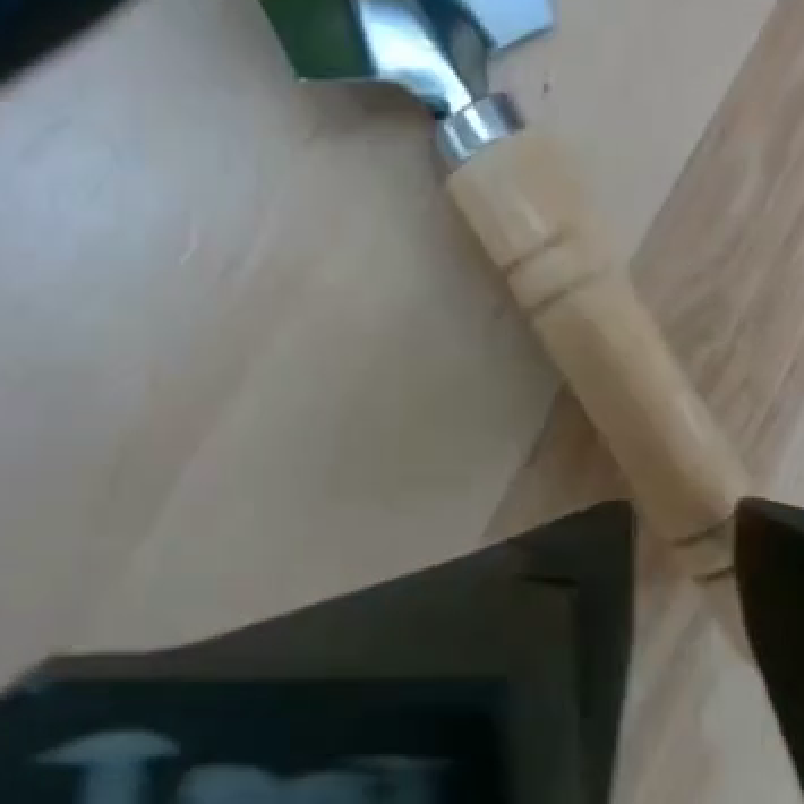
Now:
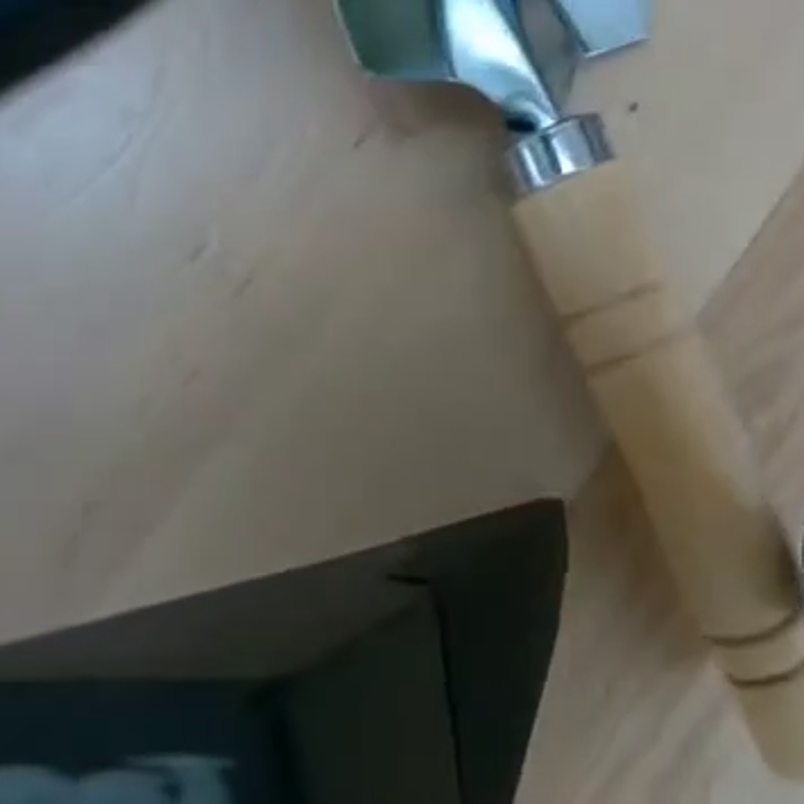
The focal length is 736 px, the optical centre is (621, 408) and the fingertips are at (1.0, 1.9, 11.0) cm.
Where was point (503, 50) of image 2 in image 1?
[420, 49]
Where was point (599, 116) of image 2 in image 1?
[508, 94]
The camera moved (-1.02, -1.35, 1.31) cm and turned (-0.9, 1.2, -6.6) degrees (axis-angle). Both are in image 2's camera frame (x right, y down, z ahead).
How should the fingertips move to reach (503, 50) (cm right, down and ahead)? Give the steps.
Same point in image 1: (420, 49)
Lens distortion: small
With the camera's turn undone = (420, 49) rotated by (0.9, -1.2, 6.6) degrees = (446, 11)
Disparity in x = 446 - 503 = -57 px
Pixels from centre = 446 - 621 = -175 px
Depth = (focal length * move right - pixels from centre * move ahead) / disparity = (736 * (-1.02) - (-175) * 1.31) / (-57) = (-750.72 - (-229.25)) / (-57) = -521.47 / (-57) = 9.1 cm
Right of the camera = (x - centre x) * depth / focal length = (503 - 621) * 9.1 / 736 = -1.5 cm
Down from the camera = (y - centre y) * depth / focal length = (50 - 408) * 9.1 / 736 = -4.4 cm
From the fingertips = (right, down, depth) - fingertips = (-1.5, -4.4, 9.1) - (1.0, 1.9, 11.0) = (-2.5, -6.3, -1.9) cm
Would closing now pinch that exact spot? no
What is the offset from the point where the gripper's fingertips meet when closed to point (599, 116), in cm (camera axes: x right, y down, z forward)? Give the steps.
Same point in image 1: (508, 94)
Lens distortion: small
With the camera's turn undone = (508, 94) rotated by (0.9, -1.2, 6.6) degrees = (529, 67)
Disparity in x = 529 - 599 = -70 px
Pixels from centre = 529 - 621 = -92 px
Depth = (focal length * move right - pixels from centre * move ahead) / disparity = (736 * (-1.02) - (-92) * 1.31) / (-70) = (-750.72 - (-120.52)) / (-70) = -630.2 / (-70) = 9.0 cm
Right of the camera = (x - centre x) * depth / focal length = (599 - 621) * 9.0 / 736 = -0.3 cm
Down from the camera = (y - centre y) * depth / focal length = (116 - 408) * 9.0 / 736 = -3.6 cm
From the fingertips = (right, down, depth) - fingertips = (-0.3, -3.6, 9.0) - (1.0, 1.9, 11.0) = (-1.3, -5.5, -2.0) cm
Would closing now pinch that exact spot? no
